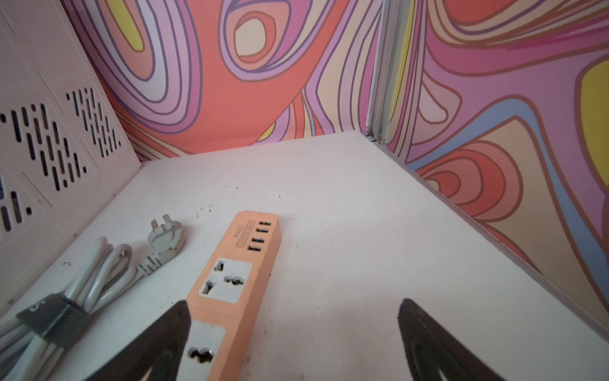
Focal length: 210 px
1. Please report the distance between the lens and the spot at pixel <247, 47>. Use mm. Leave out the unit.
392
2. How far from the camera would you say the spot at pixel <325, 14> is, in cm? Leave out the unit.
38.8
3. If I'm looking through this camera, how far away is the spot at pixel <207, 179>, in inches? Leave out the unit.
13.9
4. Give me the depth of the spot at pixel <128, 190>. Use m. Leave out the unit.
0.341
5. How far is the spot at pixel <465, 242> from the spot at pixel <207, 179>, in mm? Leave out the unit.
361
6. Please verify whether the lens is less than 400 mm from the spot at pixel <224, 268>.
yes
